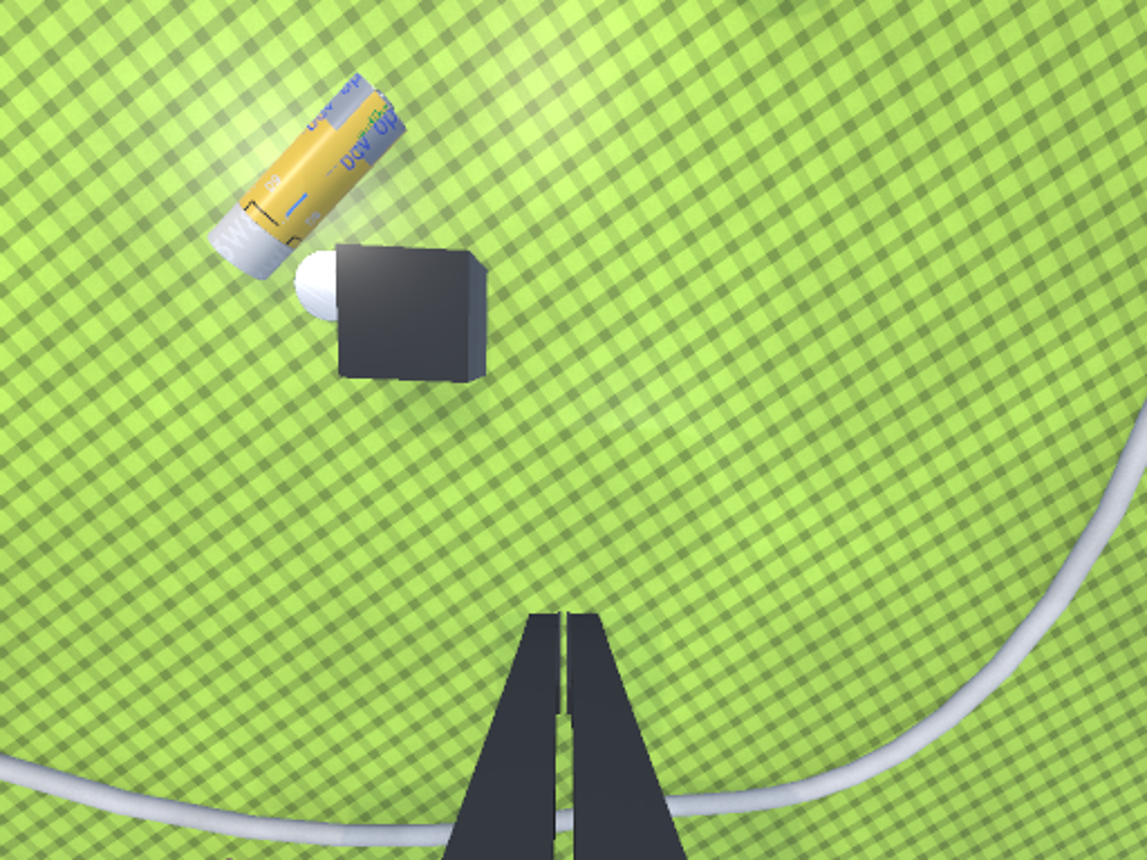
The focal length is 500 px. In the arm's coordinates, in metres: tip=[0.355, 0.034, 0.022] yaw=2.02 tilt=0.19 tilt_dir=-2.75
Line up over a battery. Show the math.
Battery: at (308, 180)
Where the gripper would land: (561, 520)
Gap right in the picture: about -0.073 m
Gap up in the picture: about 0.109 m
Picture right, in the arm's axes = (cos(yaw), sin(yaw)) = (cos(2.02), sin(2.02)) = (-0.434, 0.901)
Picture up, in the arm's axes = (-sin(yaw), cos(yaw)) = (-0.901, -0.434)
Move = gap right * picture right + gap up * picture up = -0.073 * (-0.434, 0.901) + 0.109 * (-0.901, -0.434) = (-0.067, -0.113) m
Goal = tip + move = (0.355, 0.034) + (-0.067, -0.113) = (0.288, -0.079) m
Length of the move = sqrt((-0.067)^2 + (-0.113)^2) = 0.131 m
Lined up before the move (within 0.02 m)? 0.131 >= 0.02, so no
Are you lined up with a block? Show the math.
Block: at (411, 314)
Where the gripper would land: (561, 520)
Gap right in the picture: about -0.040 m
Gap up in the picture: about 0.071 m
Picture right, in the arm's axes = (cos(yaw), sin(yaw)) = (cos(2.02), sin(2.02)) = (-0.434, 0.901)
Picture up, in the arm's axes = (-sin(yaw), cos(yaw)) = (-0.901, -0.434)
Move = gap right * picture right + gap up * picture up = -0.040 * (-0.434, 0.901) + 0.071 * (-0.901, -0.434) = (-0.047, -0.067) m
Goal = tip + move = (0.355, 0.034) + (-0.047, -0.067) = (0.308, -0.033) m
Length of the move = sqrt((-0.047)^2 + (-0.067)^2) = 0.082 m
Lined up (within 0.02 m)? 0.082 >= 0.02, so no
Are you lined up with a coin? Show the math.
Coin: at (319, 285)
Where the gripper would land: (561, 520)
Gap right in the picture: about -0.079 m
Gap up in the picture: about 0.082 m
Picture right, in the arm's axes = (cos(yaw), sin(yaw)) = (cos(2.02), sin(2.02)) = (-0.434, 0.901)
Picture up, in the arm's axes = (-sin(yaw), cos(yaw)) = (-0.901, -0.434)
Move = gap right * picture right + gap up * picture up = -0.079 * (-0.434, 0.901) + 0.082 * (-0.901, -0.434) = (-0.040, -0.107) m
Goal = tip + move = (0.355, 0.034) + (-0.040, -0.107) = (0.315, -0.073) m
Length of the move = sqrt((-0.040)^2 + (-0.107)^2) = 0.114 m
Lined up (within 0.02 m)? 0.114 >= 0.02, so no
